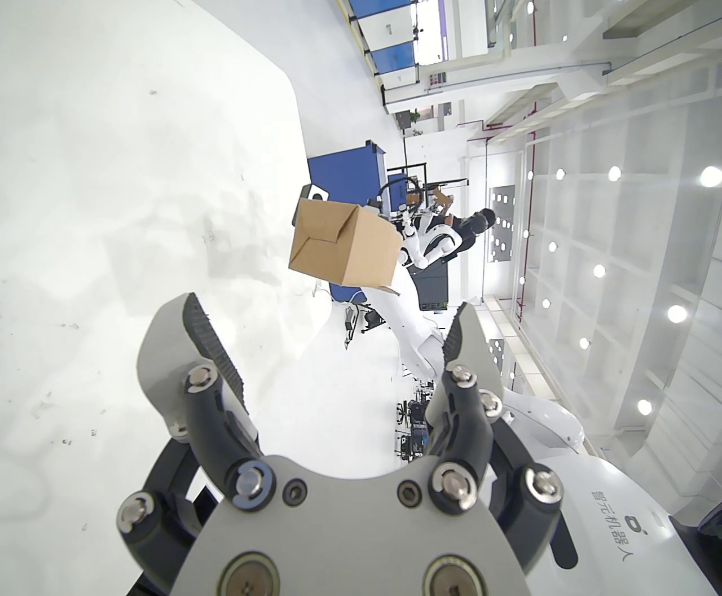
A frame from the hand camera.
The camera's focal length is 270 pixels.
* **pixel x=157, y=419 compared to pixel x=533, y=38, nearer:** pixel x=157, y=419
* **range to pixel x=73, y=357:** 0.2 m
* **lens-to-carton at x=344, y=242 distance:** 0.3 m
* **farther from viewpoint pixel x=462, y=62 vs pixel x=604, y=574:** pixel x=462, y=62
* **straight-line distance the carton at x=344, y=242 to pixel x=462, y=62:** 7.2 m
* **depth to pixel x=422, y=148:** 7.1 m
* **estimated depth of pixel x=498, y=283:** 7.4 m
